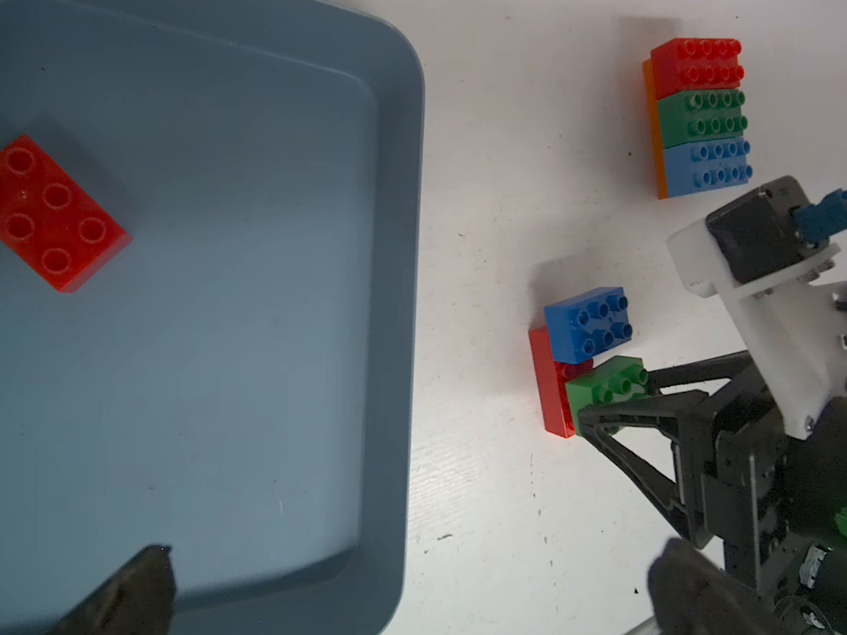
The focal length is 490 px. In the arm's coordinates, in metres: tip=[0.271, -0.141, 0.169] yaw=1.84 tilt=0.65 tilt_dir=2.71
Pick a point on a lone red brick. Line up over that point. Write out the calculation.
Lone red brick: pixel (42, 213)
Where the gripper would land: (275, 404)
Offset right in the picture ≈ -0.089 m
Offset up in the picture ≈ 0.080 m
Picture right, in the arm's axes = (cos(yaw), sin(yaw)) = (cos(1.84), sin(1.84)) = (-0.266, 0.964)
Picture up, in the arm's axes = (-sin(yaw), cos(yaw)) = (-0.964, -0.266)
Move = offset right × picture right + offset up × picture up = -0.089 × (-0.266, 0.964) + 0.080 × (-0.964, -0.266) = (-0.053, -0.107) m
Target = tip + move = (0.271, -0.141) + (-0.053, -0.107) = (0.218, -0.248) m
Length of the move = √((-0.053)² + (-0.107)²) = 0.119 m
Already lined up (within 0.02 m)? 0.119 ≥ 0.02, so no
